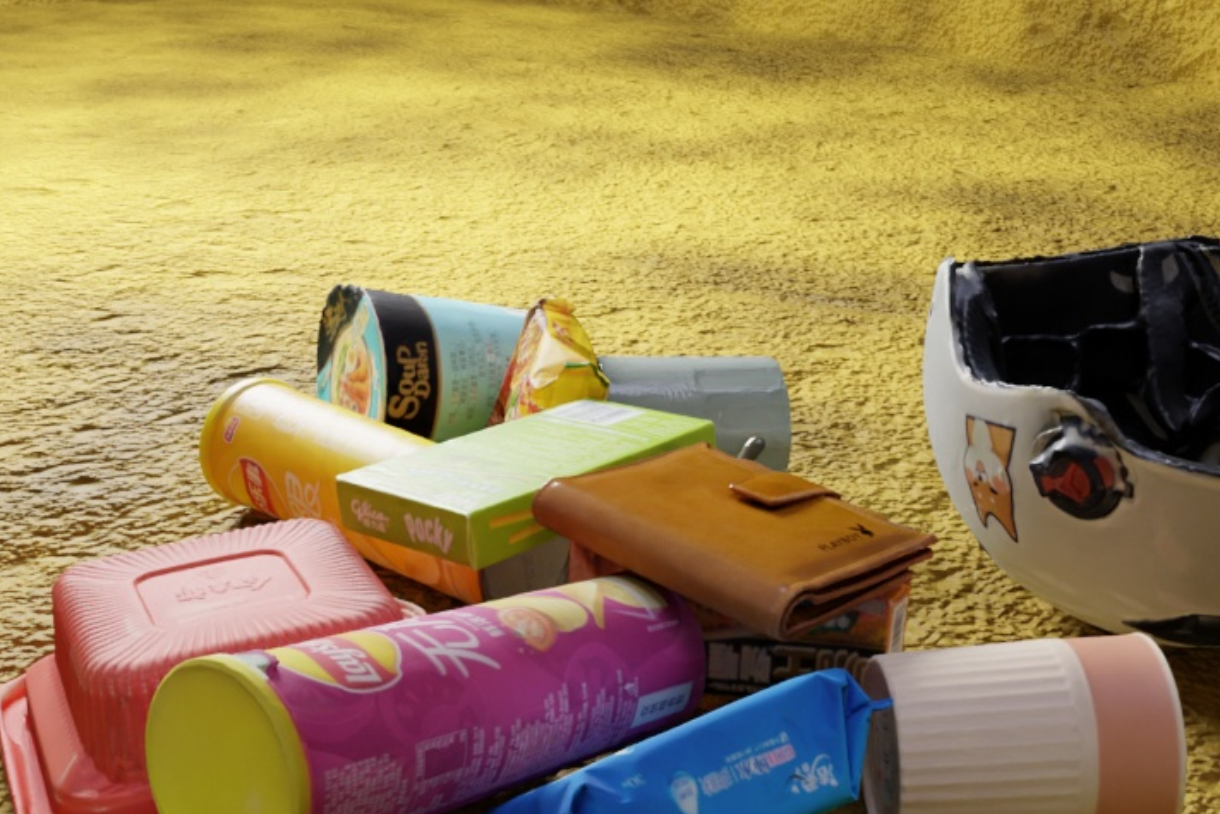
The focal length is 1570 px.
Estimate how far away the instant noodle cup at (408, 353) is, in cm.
92.5
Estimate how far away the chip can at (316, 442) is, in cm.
80.1
